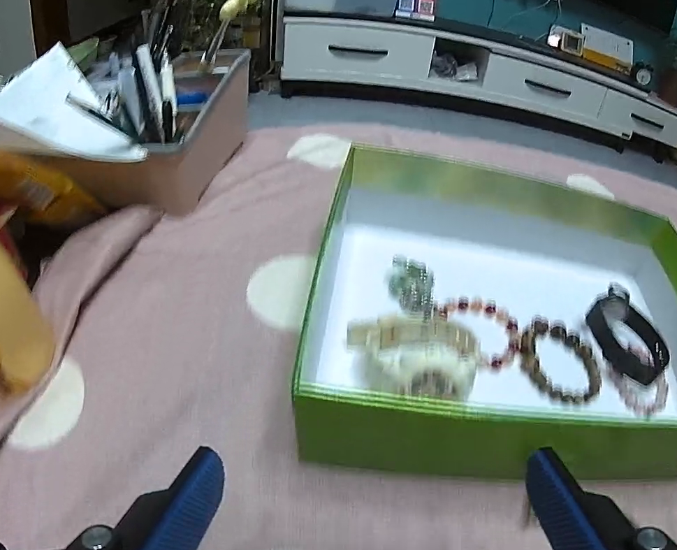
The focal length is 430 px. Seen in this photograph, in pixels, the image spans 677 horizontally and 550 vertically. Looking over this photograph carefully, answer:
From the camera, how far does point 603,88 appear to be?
1579mm

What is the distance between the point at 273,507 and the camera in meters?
0.18

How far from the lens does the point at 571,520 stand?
7.3 centimetres

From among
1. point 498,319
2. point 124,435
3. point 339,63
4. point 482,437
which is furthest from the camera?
point 339,63

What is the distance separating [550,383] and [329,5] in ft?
5.59

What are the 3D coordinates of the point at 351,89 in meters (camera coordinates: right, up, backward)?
(0.045, 0.806, -1.741)

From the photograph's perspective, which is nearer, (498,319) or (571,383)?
(571,383)

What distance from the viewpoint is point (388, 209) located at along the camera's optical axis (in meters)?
0.33

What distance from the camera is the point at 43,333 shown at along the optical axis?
0.23 metres

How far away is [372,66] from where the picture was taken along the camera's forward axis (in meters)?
1.63

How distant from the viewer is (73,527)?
161 millimetres

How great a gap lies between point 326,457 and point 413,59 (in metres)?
1.75

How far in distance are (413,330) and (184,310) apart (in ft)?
0.49

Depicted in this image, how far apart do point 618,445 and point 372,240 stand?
0.23 meters

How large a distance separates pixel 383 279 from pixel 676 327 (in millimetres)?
238

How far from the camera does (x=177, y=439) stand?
20.7 cm

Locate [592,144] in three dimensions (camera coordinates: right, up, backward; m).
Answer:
(1.239, 0.698, -1.808)

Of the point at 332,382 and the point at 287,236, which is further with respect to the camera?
the point at 287,236

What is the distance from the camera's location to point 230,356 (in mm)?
250

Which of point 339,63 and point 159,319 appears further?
point 339,63

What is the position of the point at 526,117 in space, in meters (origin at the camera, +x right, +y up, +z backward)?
(0.844, 0.758, -1.763)

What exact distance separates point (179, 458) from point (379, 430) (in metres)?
0.11

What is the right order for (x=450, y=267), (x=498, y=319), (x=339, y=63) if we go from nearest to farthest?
(x=498, y=319)
(x=450, y=267)
(x=339, y=63)
